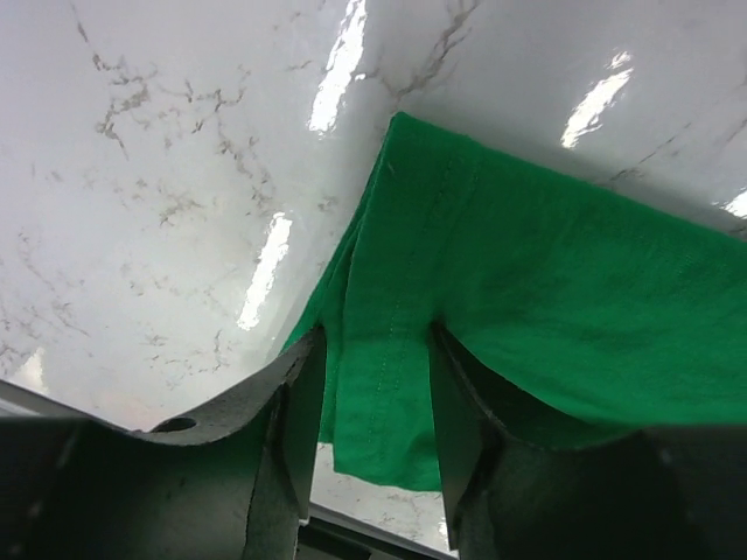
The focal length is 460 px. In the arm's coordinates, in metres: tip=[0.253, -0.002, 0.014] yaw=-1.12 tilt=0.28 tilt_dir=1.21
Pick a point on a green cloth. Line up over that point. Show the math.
Green cloth: at (602, 302)
Where the gripper would land: (375, 338)
Offset right in the image ≈ 0.062 m
Offset up in the image ≈ 0.028 m
Image right, in the arm's axes = (cos(yaw), sin(yaw)) = (cos(-1.12), sin(-1.12)) = (0.436, -0.900)
Image up, in the arm's axes = (-sin(yaw), cos(yaw)) = (0.900, 0.436)
Move = offset right × image right + offset up × image up = 0.062 × (0.436, -0.900) + 0.028 × (0.900, 0.436) = (0.052, -0.044) m
Target = tip + move = (0.253, -0.002) + (0.052, -0.044) = (0.305, -0.046) m
Length of the move = √(0.052² + (-0.044)²) = 0.068 m
Already lined up (within 0.02 m)? 0.068 ≥ 0.02, so no
